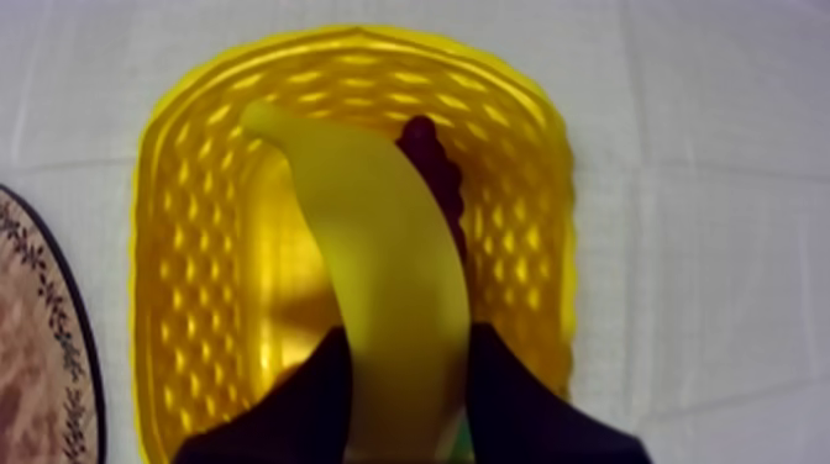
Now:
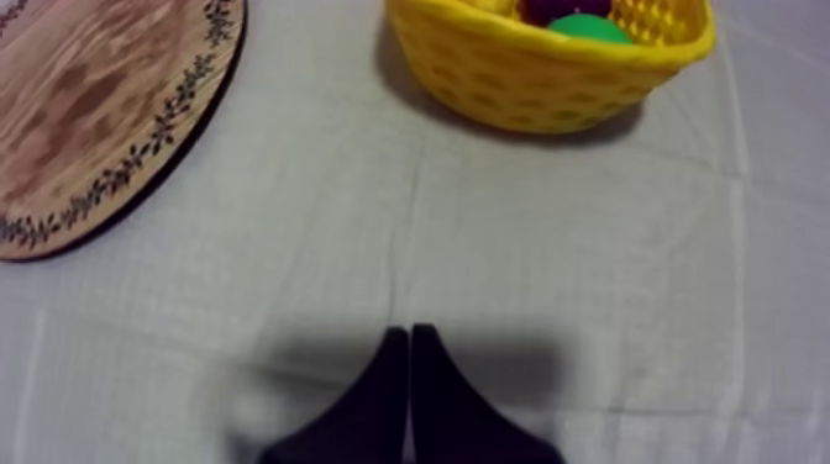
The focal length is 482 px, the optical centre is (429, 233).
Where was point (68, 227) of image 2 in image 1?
out of view
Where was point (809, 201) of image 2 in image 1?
[719, 410]
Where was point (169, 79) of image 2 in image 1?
[56, 410]
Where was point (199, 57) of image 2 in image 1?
[68, 391]
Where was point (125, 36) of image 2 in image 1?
[0, 341]
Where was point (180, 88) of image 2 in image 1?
[68, 424]
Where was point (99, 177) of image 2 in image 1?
out of view
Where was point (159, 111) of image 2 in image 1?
[63, 444]
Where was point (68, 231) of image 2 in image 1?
out of view
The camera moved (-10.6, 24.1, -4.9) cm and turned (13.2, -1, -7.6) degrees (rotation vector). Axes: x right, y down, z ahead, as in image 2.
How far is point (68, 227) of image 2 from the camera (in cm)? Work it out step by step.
Same point in image 1: out of view, so can't triangulate
Estimated depth ≈ 23.0 cm
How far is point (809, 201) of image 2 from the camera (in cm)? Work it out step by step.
Same point in image 1: (719, 410)
Lens distortion: too large to triangulate
Estimated depth ≈ 29.0 cm
